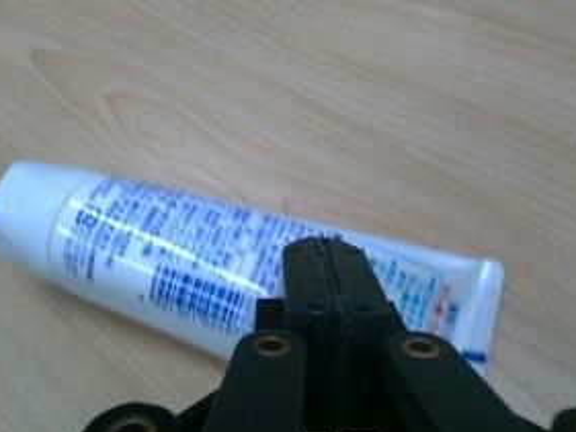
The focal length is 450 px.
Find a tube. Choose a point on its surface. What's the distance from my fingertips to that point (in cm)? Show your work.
Where the fingertips would meet: pixel (317, 271), depth ≈ 11.2 cm
Tube: pixel (187, 254), depth ≈ 13.0 cm
Ahead = object depth - fingertip depth = 13.0 - 11.2 = 1.8 cm
Right of the fingertips ≈ -3.6 cm
Down from the fingertips ≈ -0.4 cm
Total distance = √(ahead² + right² + down²) = √(1.8² + (-3.6)² + (-0.4)²) = 4.0 cm
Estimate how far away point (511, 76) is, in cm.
17.4
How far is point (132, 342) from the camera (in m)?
0.15
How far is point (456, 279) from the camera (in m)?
0.13
